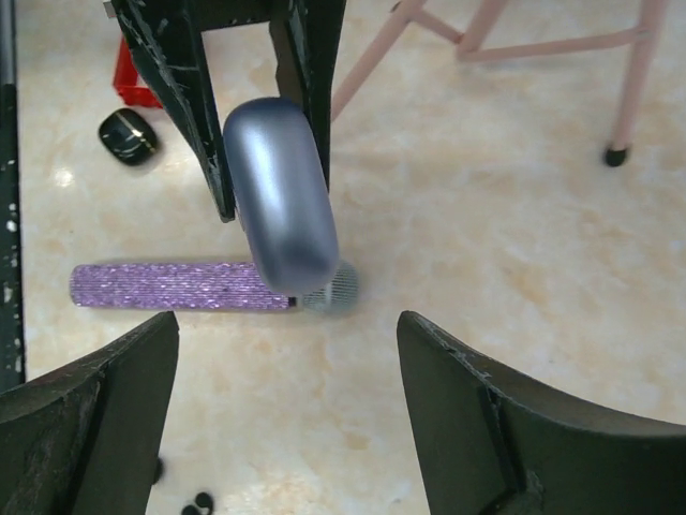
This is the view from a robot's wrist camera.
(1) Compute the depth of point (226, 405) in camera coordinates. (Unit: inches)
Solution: ~15.3 in
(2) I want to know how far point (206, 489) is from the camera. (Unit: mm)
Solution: ~374 mm
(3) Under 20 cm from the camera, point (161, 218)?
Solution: no
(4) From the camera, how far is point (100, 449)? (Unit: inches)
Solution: ~3.3 in
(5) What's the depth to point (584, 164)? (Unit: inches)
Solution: ~18.3 in
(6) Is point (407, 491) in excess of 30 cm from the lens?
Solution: yes
